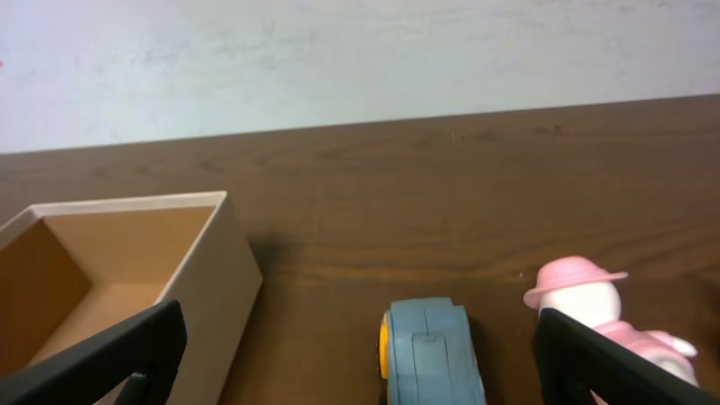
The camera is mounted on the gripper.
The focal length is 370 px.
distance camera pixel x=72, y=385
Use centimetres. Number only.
6.1
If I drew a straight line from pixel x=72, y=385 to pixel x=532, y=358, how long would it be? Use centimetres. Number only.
26.1
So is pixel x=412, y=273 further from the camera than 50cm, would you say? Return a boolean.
False
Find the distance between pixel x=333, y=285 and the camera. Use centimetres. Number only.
32.5
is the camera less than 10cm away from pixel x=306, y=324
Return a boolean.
False
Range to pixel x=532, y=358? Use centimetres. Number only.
24.6
